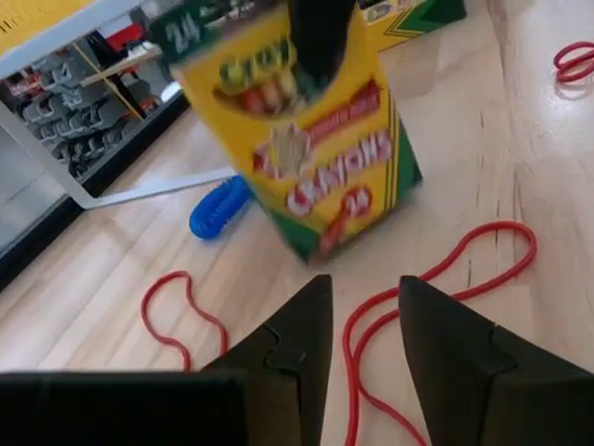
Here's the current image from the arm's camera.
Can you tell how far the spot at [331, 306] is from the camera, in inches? It's 3.7 in away.
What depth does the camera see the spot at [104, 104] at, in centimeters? Approximately 257.1 cm.
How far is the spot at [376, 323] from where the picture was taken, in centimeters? Around 14.9 cm.
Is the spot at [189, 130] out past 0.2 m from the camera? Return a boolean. True
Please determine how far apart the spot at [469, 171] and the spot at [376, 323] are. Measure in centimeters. I'd say 9.6 cm.
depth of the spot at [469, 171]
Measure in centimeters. The depth is 19.4 cm.
